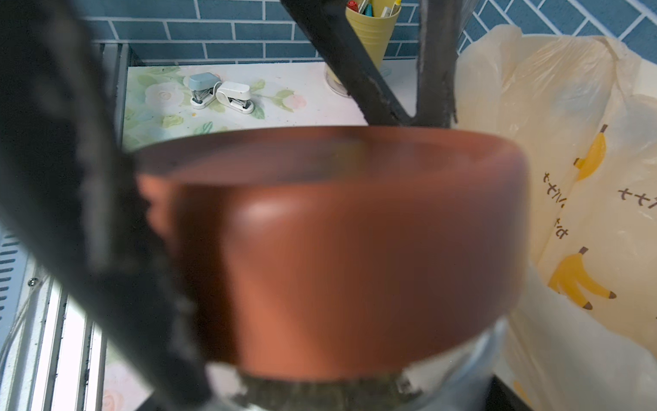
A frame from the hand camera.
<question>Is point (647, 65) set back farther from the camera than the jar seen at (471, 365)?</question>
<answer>Yes</answer>
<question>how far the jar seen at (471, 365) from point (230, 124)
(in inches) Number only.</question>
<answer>20.2</answer>
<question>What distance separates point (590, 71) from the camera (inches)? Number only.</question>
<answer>9.0</answer>
